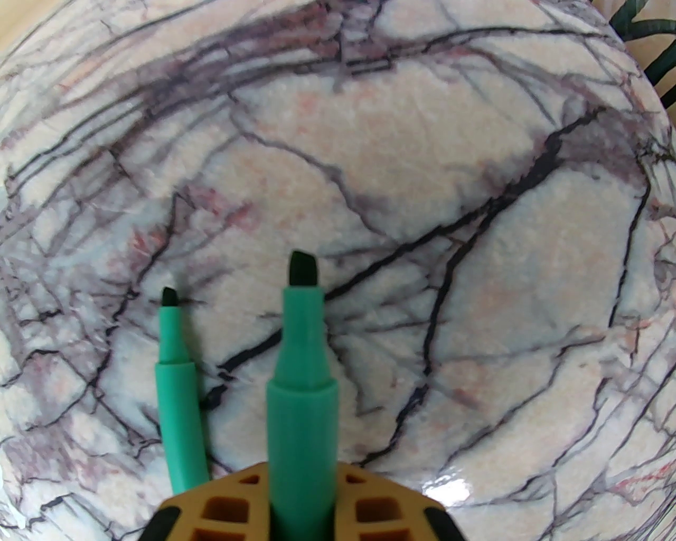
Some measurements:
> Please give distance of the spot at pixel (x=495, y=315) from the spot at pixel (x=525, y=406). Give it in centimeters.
3.8
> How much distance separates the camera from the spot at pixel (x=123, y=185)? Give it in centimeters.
13.3
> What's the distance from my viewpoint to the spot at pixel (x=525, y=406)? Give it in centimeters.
10.5
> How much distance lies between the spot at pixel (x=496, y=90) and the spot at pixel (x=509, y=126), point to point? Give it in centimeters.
1.9
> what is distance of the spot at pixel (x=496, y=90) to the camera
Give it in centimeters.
12.0
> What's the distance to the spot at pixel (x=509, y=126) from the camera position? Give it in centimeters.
11.7
